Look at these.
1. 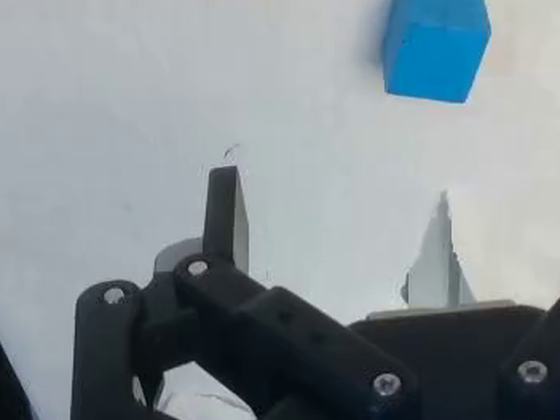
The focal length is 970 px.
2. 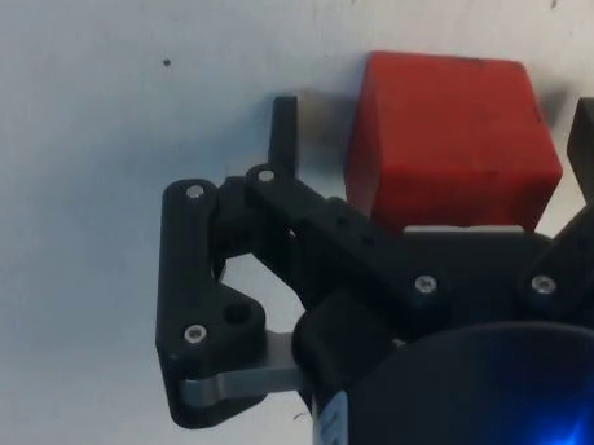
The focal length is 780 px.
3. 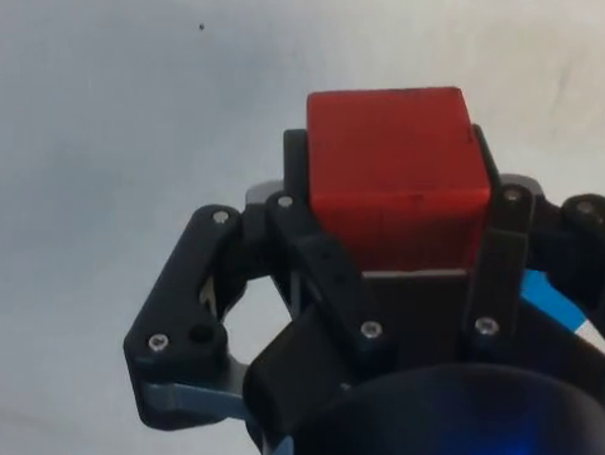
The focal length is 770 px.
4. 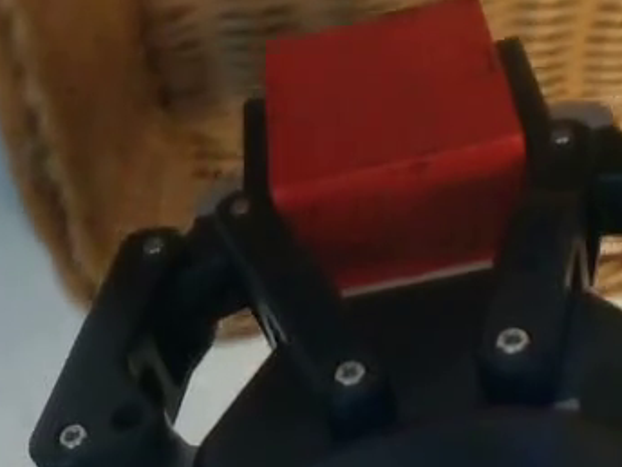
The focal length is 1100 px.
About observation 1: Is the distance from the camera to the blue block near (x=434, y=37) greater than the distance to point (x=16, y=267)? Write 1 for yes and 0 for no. 0
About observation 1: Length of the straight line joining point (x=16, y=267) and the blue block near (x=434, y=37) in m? I get 0.384 meters.
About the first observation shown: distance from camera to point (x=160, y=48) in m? About 0.621 meters from the camera.
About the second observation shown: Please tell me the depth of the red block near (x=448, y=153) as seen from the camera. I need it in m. Looks like 0.207 meters.
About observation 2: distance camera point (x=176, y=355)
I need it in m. Estimated at 0.143 meters.
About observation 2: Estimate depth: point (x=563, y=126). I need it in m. Around 0.260 meters.
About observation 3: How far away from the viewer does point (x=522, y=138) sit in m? 0.391 meters or so.
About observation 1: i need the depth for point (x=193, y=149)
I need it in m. Point (x=193, y=149) sits about 0.674 meters away.
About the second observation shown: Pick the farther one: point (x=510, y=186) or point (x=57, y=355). My answer is point (x=57, y=355).
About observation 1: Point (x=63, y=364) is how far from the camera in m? It's 0.843 meters away.
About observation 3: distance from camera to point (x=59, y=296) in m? I'd say 0.458 meters.
